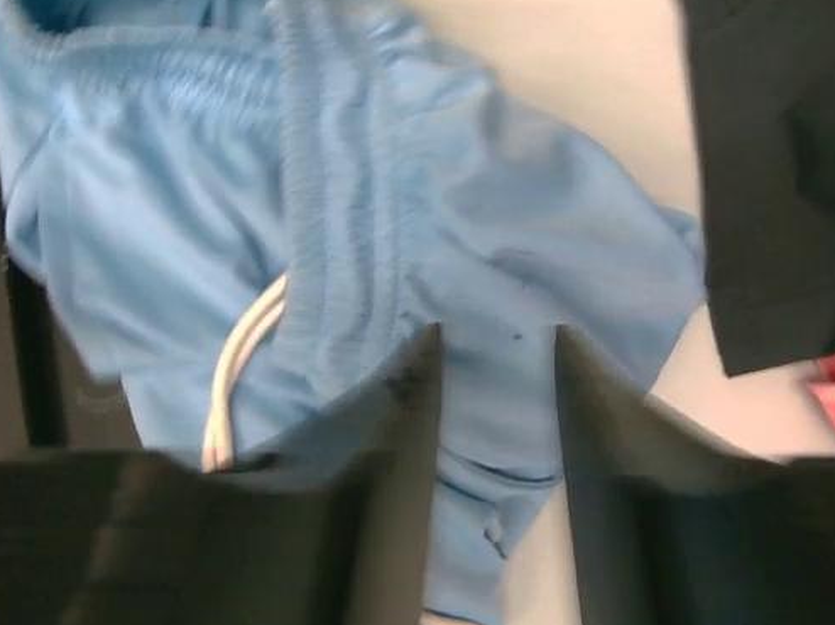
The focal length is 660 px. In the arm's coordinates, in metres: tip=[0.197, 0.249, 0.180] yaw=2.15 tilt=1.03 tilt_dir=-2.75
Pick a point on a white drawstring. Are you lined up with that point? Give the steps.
White drawstring: pixel (264, 313)
Going straight down, the gripper lands at: (396, 338)
Offset right in the picture ≈ -0.056 m
Offset up in the picture ≈ 0.009 m
Picture right, in the arm's axes = (cos(yaw), sin(yaw)) = (cos(2.15), sin(2.15)) = (-0.547, 0.837)
Picture up, in the arm's axes = (-sin(yaw), cos(yaw)) = (-0.837, -0.547)
Move = offset right × picture right + offset up × picture up = -0.056 × (-0.547, 0.837) + 0.009 × (-0.837, -0.547) = (0.023, -0.052) m
Target = tip + move = (0.197, 0.249) + (0.023, -0.052) = (0.220, 0.197) m
Distance to move = √(0.023² + (-0.052)²) = 0.057 m
Lined up (within 0.02 m)? 0.057 ≥ 0.02, so no
